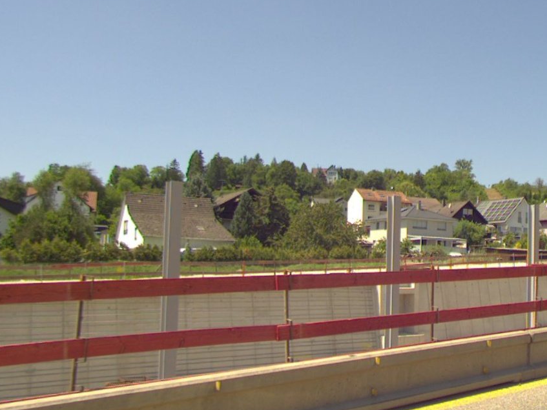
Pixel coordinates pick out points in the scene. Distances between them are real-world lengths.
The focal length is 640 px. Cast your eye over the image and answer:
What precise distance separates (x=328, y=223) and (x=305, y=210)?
11.0 feet

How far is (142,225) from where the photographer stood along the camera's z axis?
6903 cm

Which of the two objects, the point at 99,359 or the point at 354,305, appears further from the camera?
the point at 354,305

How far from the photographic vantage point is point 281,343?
36197 millimetres

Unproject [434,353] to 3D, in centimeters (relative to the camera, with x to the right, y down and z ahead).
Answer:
(1057, 938, 4063)

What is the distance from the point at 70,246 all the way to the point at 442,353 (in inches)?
1194

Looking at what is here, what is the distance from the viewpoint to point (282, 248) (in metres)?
64.5

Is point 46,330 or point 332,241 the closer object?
point 46,330

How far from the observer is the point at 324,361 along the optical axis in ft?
121

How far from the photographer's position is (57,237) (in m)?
65.3

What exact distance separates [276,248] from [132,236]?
1707 cm

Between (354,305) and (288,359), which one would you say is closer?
(288,359)

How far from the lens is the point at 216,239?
68505 millimetres

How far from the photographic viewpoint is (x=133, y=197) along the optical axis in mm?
74723

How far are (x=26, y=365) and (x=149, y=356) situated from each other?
5292mm

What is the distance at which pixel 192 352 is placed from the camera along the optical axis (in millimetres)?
33645

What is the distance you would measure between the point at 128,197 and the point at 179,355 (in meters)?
43.3

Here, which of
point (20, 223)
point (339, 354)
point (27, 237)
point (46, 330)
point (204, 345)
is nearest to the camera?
point (46, 330)

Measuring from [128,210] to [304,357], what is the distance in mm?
40864

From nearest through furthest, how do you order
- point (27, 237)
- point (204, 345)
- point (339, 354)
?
point (204, 345) → point (339, 354) → point (27, 237)

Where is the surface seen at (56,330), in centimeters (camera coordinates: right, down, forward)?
(-957, 551, 3104)

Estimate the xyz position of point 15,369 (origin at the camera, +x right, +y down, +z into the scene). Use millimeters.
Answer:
(-10857, 6899, 29854)

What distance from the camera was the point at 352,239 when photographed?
75697 mm
